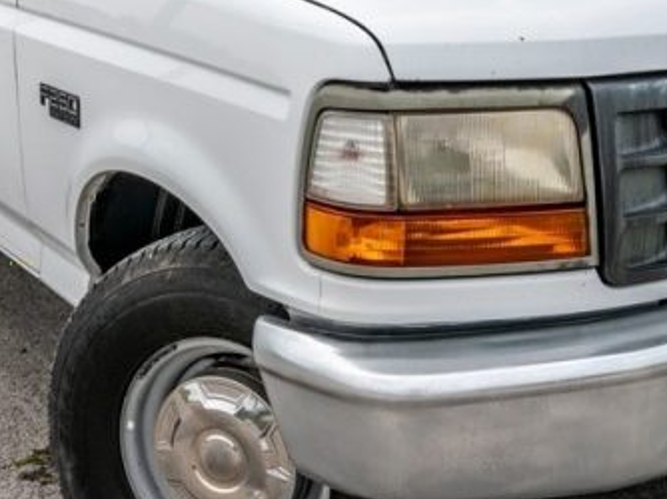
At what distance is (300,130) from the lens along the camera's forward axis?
2.14 meters

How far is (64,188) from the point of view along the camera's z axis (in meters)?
3.02

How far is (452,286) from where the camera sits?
214 centimetres

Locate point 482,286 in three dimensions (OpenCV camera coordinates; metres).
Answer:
(0.25, 0.06, 2.15)

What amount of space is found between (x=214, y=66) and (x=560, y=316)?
0.79m

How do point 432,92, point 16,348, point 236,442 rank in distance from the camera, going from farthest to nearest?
1. point 16,348
2. point 236,442
3. point 432,92

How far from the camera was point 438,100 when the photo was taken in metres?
2.07

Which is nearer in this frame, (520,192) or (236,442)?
(520,192)

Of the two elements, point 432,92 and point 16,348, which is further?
point 16,348

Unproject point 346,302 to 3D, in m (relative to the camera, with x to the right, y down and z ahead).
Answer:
(0.02, 0.09, 2.16)

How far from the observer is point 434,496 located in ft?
7.04

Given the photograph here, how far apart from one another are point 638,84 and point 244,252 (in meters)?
0.76

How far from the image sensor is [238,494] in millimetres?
2627

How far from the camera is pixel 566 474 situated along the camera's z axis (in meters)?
2.15

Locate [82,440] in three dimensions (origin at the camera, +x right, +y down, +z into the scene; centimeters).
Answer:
(-53, 40, 276)

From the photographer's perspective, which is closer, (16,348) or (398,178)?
(398,178)

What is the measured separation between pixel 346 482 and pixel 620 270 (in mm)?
593

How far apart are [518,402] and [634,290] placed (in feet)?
1.06

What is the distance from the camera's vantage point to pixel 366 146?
82.5 inches

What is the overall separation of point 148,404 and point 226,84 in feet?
2.49

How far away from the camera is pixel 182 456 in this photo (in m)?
2.69

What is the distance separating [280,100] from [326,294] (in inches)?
13.5

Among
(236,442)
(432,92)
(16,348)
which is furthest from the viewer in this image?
(16,348)
